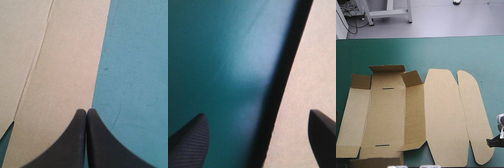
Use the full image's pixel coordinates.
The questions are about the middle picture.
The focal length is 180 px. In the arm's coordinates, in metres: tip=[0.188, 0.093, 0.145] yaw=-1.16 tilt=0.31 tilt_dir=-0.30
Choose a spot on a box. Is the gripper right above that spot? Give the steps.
Box: pixel (330, 72)
Where the gripper would land: (243, 97)
Offset right in the image ≈ 0.106 m
Offset up in the image ≈ 0.023 m
Image right, in the arm's axes = (cos(yaw), sin(yaw)) = (cos(-1.16), sin(-1.16)) = (0.399, -0.917)
Image up, in the arm's axes = (-sin(yaw), cos(yaw)) = (0.917, 0.399)
Move = offset right · image right + offset up · image up = 0.106 · (0.399, -0.917) + 0.023 · (0.917, 0.399) = (0.063, -0.088) m
Goal = tip + move = (0.188, 0.093) + (0.063, -0.088) = (0.251, 0.005) m
Length of the move = √(0.063² + (-0.088)²) = 0.108 m
Lined up (within 0.02 m)? 0.108 ≥ 0.02, so no
